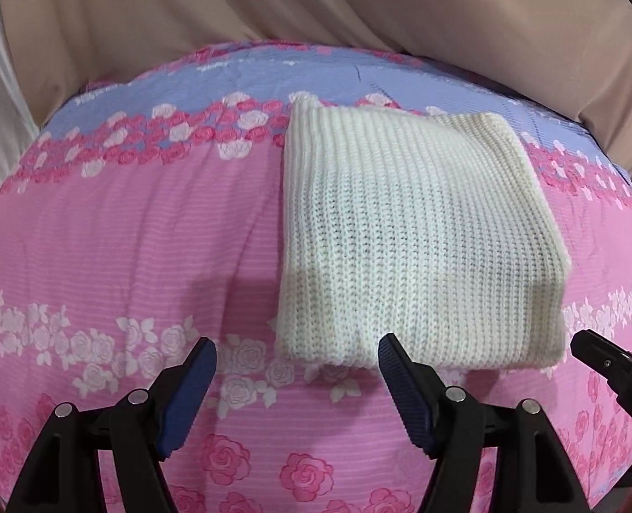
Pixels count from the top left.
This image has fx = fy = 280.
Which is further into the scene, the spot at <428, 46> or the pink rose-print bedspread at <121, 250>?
the spot at <428, 46>
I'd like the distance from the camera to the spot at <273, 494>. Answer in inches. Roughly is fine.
6 in
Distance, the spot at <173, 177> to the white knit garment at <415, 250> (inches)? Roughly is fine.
9 in
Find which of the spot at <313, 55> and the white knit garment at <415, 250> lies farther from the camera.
the spot at <313, 55>
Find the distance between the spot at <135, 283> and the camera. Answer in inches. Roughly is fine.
8 in
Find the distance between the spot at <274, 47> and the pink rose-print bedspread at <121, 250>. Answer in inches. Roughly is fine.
19 in
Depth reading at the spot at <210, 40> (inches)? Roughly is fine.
17 in
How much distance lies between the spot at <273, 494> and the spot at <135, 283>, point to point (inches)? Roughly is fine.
8 in
